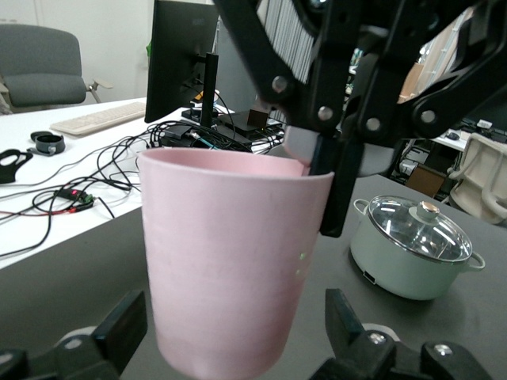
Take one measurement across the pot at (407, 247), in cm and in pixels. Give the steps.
Actual size: about 21.8 cm
Opposite edges: (415, 299), (421, 202)
Size in pixels = sqrt((421 - 415)^2 + (299 - 202)^2) = 97 px
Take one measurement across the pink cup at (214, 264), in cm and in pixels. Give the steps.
Actual size: about 6.7 cm
Opposite edges: (147, 260), (306, 271)
Size in pixels = sqrt((306 - 147)^2 + (271 - 260)^2) = 159 px
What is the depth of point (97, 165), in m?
0.91
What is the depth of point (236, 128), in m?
1.25
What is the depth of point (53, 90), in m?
1.80
